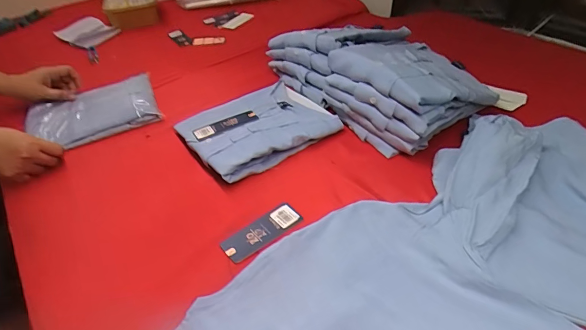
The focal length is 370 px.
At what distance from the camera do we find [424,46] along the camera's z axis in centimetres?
79.3

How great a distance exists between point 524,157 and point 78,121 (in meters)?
0.790

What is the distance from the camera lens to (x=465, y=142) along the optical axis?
1.943 feet

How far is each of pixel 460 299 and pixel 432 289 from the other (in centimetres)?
3.2

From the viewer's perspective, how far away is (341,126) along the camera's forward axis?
693 millimetres

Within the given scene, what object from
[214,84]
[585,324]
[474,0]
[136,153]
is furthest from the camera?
[474,0]

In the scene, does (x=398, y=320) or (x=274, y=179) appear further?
(x=274, y=179)

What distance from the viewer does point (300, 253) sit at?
495 millimetres

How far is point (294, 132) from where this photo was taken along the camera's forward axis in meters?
0.656

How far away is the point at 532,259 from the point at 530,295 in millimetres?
49

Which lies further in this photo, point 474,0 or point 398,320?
point 474,0

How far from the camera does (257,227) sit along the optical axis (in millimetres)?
539

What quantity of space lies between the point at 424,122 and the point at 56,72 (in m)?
0.765

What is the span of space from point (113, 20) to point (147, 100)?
1.918 feet

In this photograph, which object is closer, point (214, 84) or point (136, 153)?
point (136, 153)

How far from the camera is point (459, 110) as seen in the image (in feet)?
2.150

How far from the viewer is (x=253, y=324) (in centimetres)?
42.9

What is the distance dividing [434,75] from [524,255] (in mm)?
314

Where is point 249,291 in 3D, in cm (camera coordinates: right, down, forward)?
(-5.4, 15.8, 46.3)

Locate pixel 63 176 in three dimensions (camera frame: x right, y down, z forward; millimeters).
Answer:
(-412, 21, 667)

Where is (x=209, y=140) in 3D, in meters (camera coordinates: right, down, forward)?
(-0.145, -0.042, 0.644)

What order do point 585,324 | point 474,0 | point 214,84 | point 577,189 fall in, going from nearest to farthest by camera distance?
1. point 585,324
2. point 577,189
3. point 214,84
4. point 474,0

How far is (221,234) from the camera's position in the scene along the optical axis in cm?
52.5
